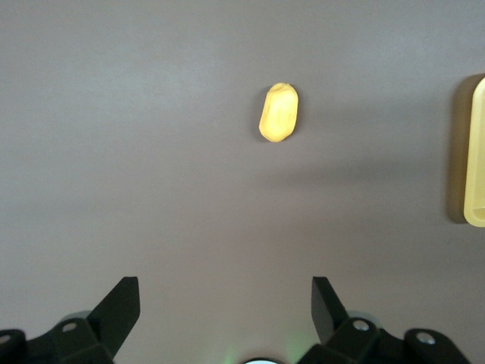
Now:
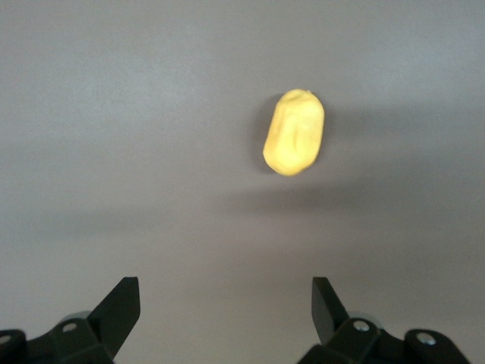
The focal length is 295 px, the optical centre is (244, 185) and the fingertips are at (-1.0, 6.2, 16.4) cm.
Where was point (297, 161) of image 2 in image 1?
[281, 131]
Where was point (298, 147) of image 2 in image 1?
[281, 121]
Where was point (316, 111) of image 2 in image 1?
[292, 97]
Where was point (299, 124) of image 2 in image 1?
[281, 107]
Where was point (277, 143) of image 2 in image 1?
[267, 120]
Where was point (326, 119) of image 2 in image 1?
[301, 103]
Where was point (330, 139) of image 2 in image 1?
[305, 116]
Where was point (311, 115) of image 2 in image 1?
[289, 100]
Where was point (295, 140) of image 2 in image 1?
[278, 117]
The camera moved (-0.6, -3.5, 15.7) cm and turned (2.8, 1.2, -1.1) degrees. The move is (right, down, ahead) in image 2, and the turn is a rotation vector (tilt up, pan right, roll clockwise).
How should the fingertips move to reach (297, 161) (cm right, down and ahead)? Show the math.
Match in image 1: (281, 131)
Lens distortion: small
Corrected for the turn = (281, 131) rotated by (-2.8, -1.2, 1.1) degrees = (275, 147)
Disparity in x = 275 - 297 = -22 px
Pixels from centre = 275 - 244 = 31 px
Depth = (focal length * move right - pixels from centre * move ahead) / disparity = (295 * (-0.6) - 31 * 15.7) / (-22) = (-177 - 486.7) / (-22) = -663.7 / (-22) = 30.2 cm
Right of the camera = (x - centre x) * depth / focal length = (297 - 244) * 30.2 / 295 = 5.4 cm
Down from the camera = (y - centre y) * depth / focal length = (161 - 185) * 30.2 / 295 = -2.5 cm
From the fingertips = (right, down, depth) - fingertips = (5.4, -2.5, 30.2) - (-1.0, 6.2, 16.4) = (6.4, -8.7, 13.8) cm
Would closing now pinch that exact spot? no
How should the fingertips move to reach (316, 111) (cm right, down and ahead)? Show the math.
Match in image 1: (292, 97)
Lens distortion: small
Corrected for the turn = (292, 97) rotated by (-2.8, -1.2, 1.1) degrees = (287, 114)
Disparity in x = 287 - 316 = -29 px
Pixels from centre = 287 - 244 = 43 px
Depth = (focal length * move right - pixels from centre * move ahead) / disparity = (295 * (-0.6) - 43 * 15.7) / (-29) = (-177 - 675.1) / (-29) = -852.1 / (-29) = 29.4 cm
Right of the camera = (x - centre x) * depth / focal length = (316 - 244) * 29.4 / 295 = 7.2 cm
Down from the camera = (y - centre y) * depth / focal length = (111 - 185) * 29.4 / 295 = -7.4 cm
From the fingertips = (right, down, depth) - fingertips = (7.2, -7.4, 29.4) - (-1.0, 6.2, 16.4) = (8.2, -13.6, 13.0) cm
Would closing now pinch that exact spot? no
